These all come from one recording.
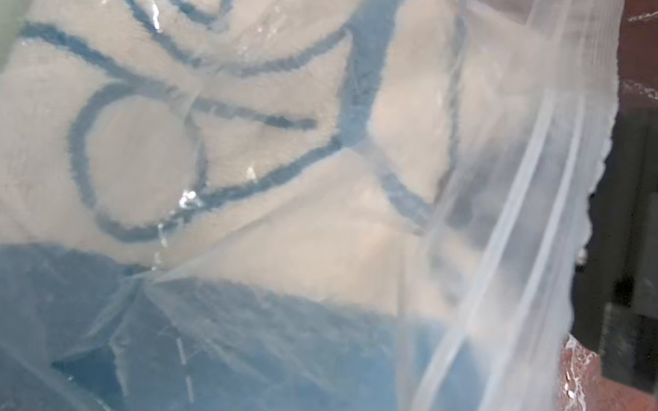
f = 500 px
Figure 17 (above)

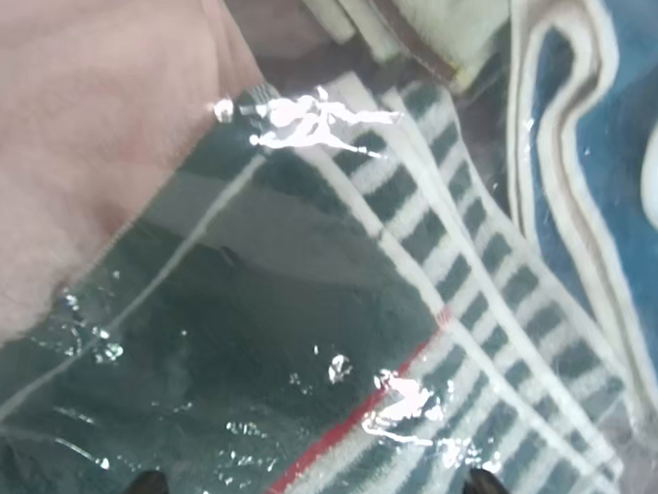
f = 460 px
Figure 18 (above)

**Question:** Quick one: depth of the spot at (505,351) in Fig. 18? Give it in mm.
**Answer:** In camera coordinates, the spot at (505,351) in Fig. 18 has a depth of 167 mm.

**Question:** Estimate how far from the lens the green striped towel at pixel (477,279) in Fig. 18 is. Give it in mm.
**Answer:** Along the camera's viewing axis, the green striped towel at pixel (477,279) in Fig. 18 is 160 mm out.

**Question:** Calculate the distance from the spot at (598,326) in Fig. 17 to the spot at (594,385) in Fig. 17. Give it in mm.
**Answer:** The spot at (598,326) in Fig. 17 and the spot at (594,385) in Fig. 17 are 110 mm apart.

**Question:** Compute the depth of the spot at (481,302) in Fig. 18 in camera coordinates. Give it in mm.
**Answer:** The camera is separated from the spot at (481,302) in Fig. 18 by 162 mm.

